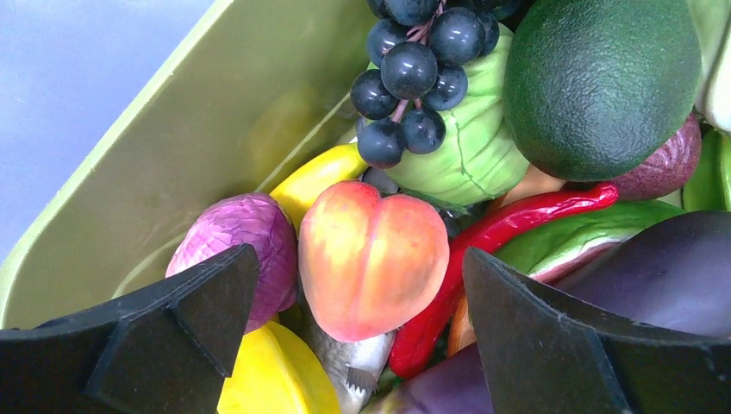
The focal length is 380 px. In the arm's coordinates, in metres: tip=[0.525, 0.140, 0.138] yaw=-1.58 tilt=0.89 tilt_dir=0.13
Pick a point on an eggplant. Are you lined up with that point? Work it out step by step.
Eggplant: pixel (664, 268)
Going straight down, the gripper lands at: (361, 251)
Offset right in the image ≈ 0.112 m
Offset up in the image ≈ -0.004 m
Image right, in the arm's axes = (cos(yaw), sin(yaw)) = (cos(-1.58), sin(-1.58)) = (-0.009, -1.000)
Image up, in the arm's axes = (-sin(yaw), cos(yaw)) = (1.000, -0.009)
Move = offset right × image right + offset up × image up = 0.112 × (-0.009, -1.000) + (-0.004) × (1.000, -0.009) = (-0.005, -0.112) m
Goal = tip + move = (0.525, 0.140) + (-0.005, -0.112) = (0.520, 0.028) m
Length of the move = √((-0.005)² + (-0.112)²) = 0.112 m
Lined up (within 0.02 m)? 0.112 ≥ 0.02, so no
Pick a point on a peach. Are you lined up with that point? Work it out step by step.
Peach: pixel (372, 257)
Going straight down, the gripper lands at: (361, 251)
Offset right in the image ≈ 0.004 m
Offset up in the image ≈ -0.002 m
Image right, in the arm's axes = (cos(yaw), sin(yaw)) = (cos(-1.58), sin(-1.58)) = (-0.009, -1.000)
Image up, in the arm's axes = (-sin(yaw), cos(yaw)) = (1.000, -0.009)
Move = offset right × image right + offset up × image up = 0.004 × (-0.009, -1.000) + (-0.002) × (1.000, -0.009) = (-0.002, -0.004) m
Goal = tip + move = (0.525, 0.140) + (-0.002, -0.004) = (0.523, 0.136) m
Length of the move = √((-0.002)² + (-0.004)²) = 0.004 m
Lined up (within 0.02 m)? 0.004 < 0.02, so yes
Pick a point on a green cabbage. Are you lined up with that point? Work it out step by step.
Green cabbage: pixel (475, 147)
Going straight down, the gripper lands at: (361, 251)
Offset right in the image ≈ 0.047 m
Offset up in the image ≈ 0.043 m
Image right, in the arm's axes = (cos(yaw), sin(yaw)) = (cos(-1.58), sin(-1.58)) = (-0.009, -1.000)
Image up, in the arm's axes = (-sin(yaw), cos(yaw)) = (1.000, -0.009)
Move = offset right × image right + offset up × image up = 0.047 × (-0.009, -1.000) + 0.043 × (1.000, -0.009) = (0.043, -0.047) m
Goal = tip + move = (0.525, 0.140) + (0.043, -0.047) = (0.568, 0.093) m
Length of the move = √(0.043² + (-0.047)²) = 0.064 m
Lined up (within 0.02 m)? 0.064 ≥ 0.02, so no
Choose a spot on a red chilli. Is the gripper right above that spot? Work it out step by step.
Red chilli: pixel (509, 220)
Going straight down, the gripper lands at: (361, 251)
Offset right in the image ≈ 0.065 m
Offset up in the image ≈ 0.012 m
Image right, in the arm's axes = (cos(yaw), sin(yaw)) = (cos(-1.58), sin(-1.58)) = (-0.009, -1.000)
Image up, in the arm's axes = (-sin(yaw), cos(yaw)) = (1.000, -0.009)
Move = offset right × image right + offset up × image up = 0.065 × (-0.009, -1.000) + 0.012 × (1.000, -0.009) = (0.011, -0.065) m
Goal = tip + move = (0.525, 0.140) + (0.011, -0.065) = (0.536, 0.075) m
Length of the move = √(0.011² + (-0.065)²) = 0.066 m
Lined up (within 0.02 m)? 0.066 ≥ 0.02, so no
